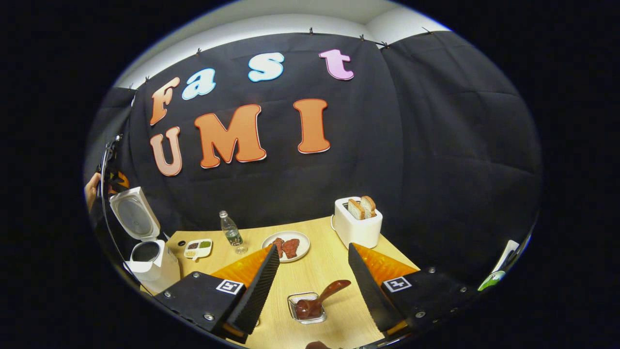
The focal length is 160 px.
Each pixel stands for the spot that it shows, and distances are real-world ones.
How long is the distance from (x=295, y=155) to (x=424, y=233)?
83.2 cm

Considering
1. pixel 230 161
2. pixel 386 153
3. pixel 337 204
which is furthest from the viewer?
pixel 386 153

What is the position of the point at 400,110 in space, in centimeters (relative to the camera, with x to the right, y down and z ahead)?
(52.2, -44.6, 72.1)

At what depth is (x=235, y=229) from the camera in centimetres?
54.0

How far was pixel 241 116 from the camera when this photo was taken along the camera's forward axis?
0.638 metres

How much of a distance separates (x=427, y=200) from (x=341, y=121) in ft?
2.094

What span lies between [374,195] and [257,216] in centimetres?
66.6

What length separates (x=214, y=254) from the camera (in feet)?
1.699

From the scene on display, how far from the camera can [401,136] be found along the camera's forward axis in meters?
0.777

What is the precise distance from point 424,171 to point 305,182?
24.59 inches

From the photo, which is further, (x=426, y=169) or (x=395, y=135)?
(x=395, y=135)

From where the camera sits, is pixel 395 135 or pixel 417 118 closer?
pixel 417 118

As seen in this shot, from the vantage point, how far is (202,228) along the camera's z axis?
2.479 feet

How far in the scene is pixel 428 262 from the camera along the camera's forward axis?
54.5 centimetres

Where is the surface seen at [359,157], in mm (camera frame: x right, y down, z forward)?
(254, -120, 779)

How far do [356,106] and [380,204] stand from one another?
651mm

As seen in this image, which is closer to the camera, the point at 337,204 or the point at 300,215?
the point at 337,204

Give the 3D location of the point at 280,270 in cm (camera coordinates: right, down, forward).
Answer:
(-10.7, 36.6, 44.6)

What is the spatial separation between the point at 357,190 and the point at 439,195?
17.94 inches

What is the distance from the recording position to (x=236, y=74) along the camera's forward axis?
56.6 centimetres

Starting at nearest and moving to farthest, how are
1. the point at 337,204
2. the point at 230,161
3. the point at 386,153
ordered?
1. the point at 337,204
2. the point at 230,161
3. the point at 386,153

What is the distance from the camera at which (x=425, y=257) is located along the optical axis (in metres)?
0.583

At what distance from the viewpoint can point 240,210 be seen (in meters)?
0.757
